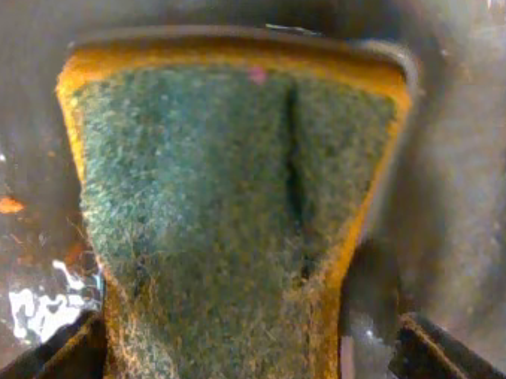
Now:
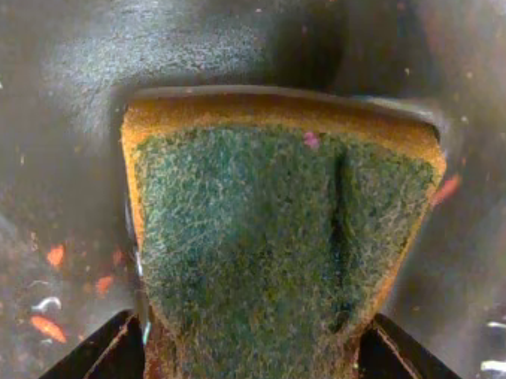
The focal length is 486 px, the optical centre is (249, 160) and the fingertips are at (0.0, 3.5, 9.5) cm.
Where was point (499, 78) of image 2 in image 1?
[475, 12]
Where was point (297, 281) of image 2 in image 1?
[252, 231]
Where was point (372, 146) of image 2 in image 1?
[326, 82]
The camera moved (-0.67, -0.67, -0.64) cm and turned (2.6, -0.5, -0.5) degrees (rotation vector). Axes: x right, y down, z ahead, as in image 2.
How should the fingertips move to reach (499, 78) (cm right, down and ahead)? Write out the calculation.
Same point in image 1: (475, 12)
Lens distortion: small
Corrected for the turn = (475, 12) rotated by (-2.6, 0.5, 0.5) degrees = (478, 37)
Parallax in y = 37 − 78 = -41 px
Pixels from centre = 37 − 160 = -123 px
Depth = (focal length × move down − pixels from centre × move ahead) / parallax = (486 × (-0.67) − (-123) × (-0.64)) / (-41) = (-325.62 − 78.72) / (-41) = -404.34 / (-41) = 9.9 cm
Right of the camera = (x − centre x) × depth / focal length = (499 − 249) × 9.9 / 486 = 5.1 cm
Down from the camera = (y − centre y) × depth / focal length = (78 − 160) × 9.9 / 486 = -1.7 cm
Offset = (right, down, depth) − fingertips = (5.1, -1.7, 9.9) − (0.0, 3.5, 9.5) = (5.1, -5.2, 0.4) cm
Would closing now pinch that exact spot? no
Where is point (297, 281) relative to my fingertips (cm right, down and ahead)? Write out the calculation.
Same point in image 1: (252, 231)
Lens distortion: small
Corrected for the turn = (252, 231) rotated by (-2.6, 0.5, 0.5) degrees = (256, 254)
Parallax in x = 256 − 297 = -41 px
Pixels from centre = 256 − 249 = 7 px
Depth = (focal length × move right − pixels from centre × move ahead) / parallax = (486 × (-0.67) − 7 × (-0.64)) / (-41) = (-325.62 − (-4.48)) / (-41) = -321.14 / (-41) = 7.8 cm
Right of the camera = (x − centre x) × depth / focal length = (297 − 249) × 7.8 / 486 = 0.8 cm
Down from the camera = (y − centre y) × depth / focal length = (281 − 160) × 7.8 / 486 = 1.9 cm
Offset = (right, down, depth) − fingertips = (0.8, 1.9, 7.8) − (0.0, 3.5, 9.5) = (0.8, -1.6, -1.7) cm
Would closing now pinch that exact spot? no
